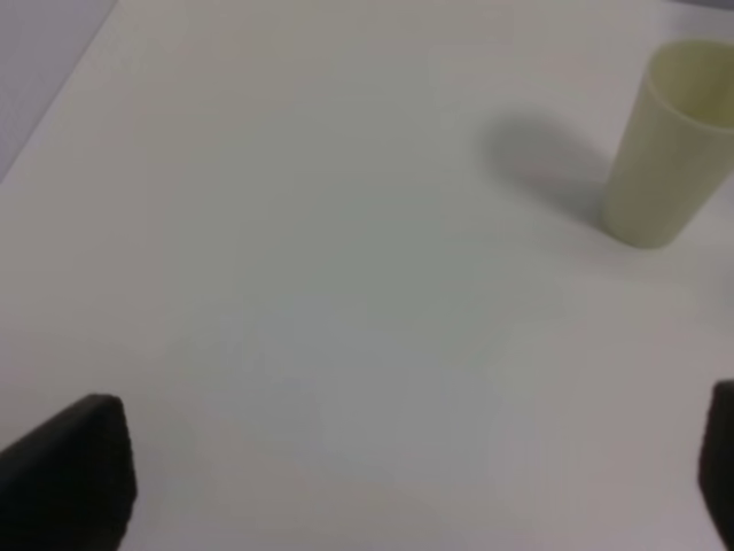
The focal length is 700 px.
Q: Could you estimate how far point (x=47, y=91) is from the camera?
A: 21.0 inches
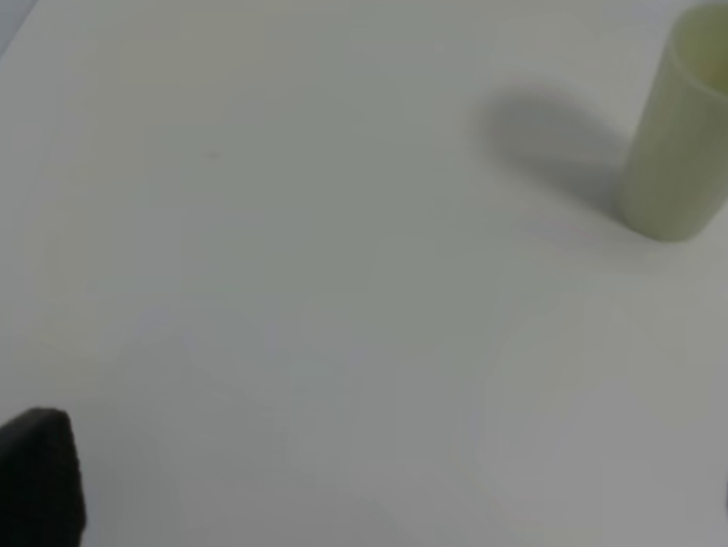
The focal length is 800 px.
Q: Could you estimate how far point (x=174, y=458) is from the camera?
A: 14.1 inches
